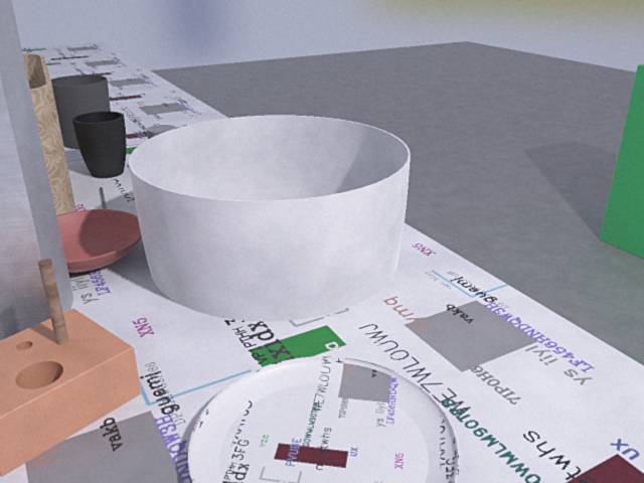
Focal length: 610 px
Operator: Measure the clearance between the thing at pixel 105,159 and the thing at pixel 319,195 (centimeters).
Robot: 17 centimeters
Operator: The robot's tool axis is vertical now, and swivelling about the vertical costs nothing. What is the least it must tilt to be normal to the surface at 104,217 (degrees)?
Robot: 53°
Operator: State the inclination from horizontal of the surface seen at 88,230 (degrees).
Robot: 35°
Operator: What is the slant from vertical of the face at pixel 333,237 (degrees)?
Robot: 1°
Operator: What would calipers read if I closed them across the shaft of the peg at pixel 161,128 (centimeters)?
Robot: 4 centimeters
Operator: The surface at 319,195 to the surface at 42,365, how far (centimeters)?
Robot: 35 centimeters
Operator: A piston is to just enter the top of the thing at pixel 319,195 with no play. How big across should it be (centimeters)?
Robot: 23 centimeters
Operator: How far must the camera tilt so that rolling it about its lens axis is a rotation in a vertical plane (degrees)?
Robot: 26°
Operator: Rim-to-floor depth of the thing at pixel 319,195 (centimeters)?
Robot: 10 centimeters
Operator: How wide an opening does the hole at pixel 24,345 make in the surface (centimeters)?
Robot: 1 centimeter
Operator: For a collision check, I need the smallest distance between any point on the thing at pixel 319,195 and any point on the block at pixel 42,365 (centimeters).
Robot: 8 centimeters
